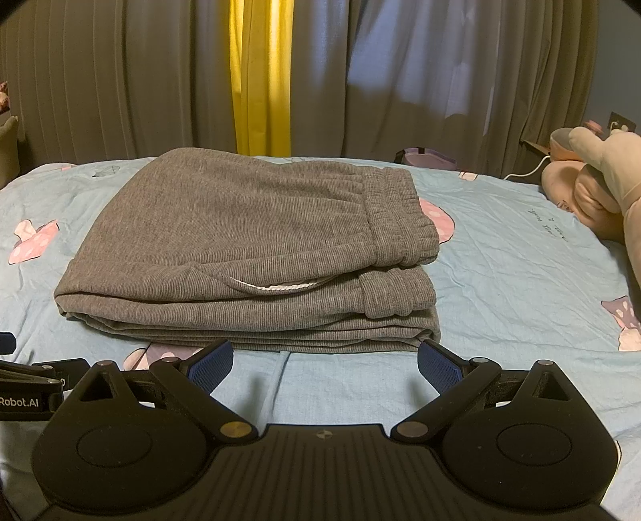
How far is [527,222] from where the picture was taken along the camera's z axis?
1.312 feet

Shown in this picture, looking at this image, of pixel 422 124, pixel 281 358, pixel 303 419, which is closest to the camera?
pixel 303 419

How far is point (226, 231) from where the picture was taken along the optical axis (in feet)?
0.792

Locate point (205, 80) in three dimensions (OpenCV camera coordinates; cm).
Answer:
(-47.3, -74.9, 91.1)

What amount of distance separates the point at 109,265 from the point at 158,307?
0.070 metres

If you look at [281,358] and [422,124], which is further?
[422,124]

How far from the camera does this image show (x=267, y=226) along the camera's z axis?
244 millimetres

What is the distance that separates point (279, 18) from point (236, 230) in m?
1.054

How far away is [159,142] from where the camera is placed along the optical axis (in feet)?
3.305

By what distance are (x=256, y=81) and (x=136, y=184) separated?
914 millimetres

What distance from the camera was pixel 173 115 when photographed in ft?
3.111

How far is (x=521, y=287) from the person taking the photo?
0.287 meters

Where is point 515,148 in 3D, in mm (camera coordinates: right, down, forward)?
(854, -569, 1082)

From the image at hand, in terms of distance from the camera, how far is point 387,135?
1.138 meters

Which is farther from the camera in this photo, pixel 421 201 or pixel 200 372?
pixel 421 201

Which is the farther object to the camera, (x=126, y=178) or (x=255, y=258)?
(x=126, y=178)

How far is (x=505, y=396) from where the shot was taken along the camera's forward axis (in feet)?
0.256

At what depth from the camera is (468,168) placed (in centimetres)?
120.0

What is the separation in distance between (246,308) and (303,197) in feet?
0.381

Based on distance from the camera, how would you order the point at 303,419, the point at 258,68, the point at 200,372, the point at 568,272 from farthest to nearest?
the point at 258,68 → the point at 568,272 → the point at 303,419 → the point at 200,372

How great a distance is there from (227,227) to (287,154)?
97.1 centimetres

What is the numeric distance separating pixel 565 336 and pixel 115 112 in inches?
59.20

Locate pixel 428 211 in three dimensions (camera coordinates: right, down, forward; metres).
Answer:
(0.134, -0.084, 0.379)
